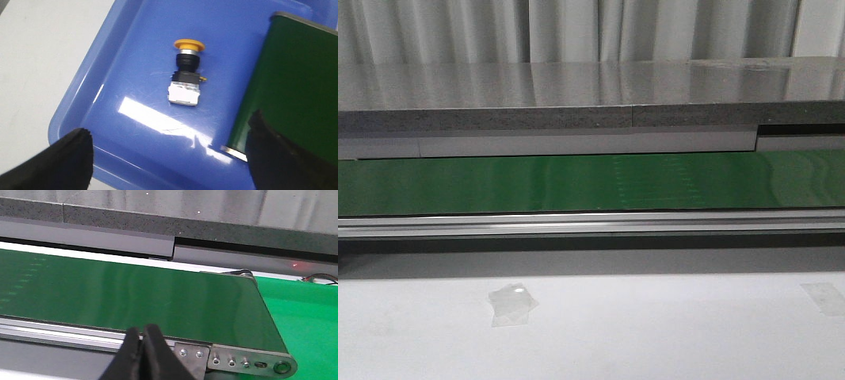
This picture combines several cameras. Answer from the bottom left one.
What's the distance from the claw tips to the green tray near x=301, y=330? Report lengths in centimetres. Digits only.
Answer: 39
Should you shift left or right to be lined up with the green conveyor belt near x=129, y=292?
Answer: left
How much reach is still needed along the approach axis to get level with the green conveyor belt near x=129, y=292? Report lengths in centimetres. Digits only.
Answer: 23
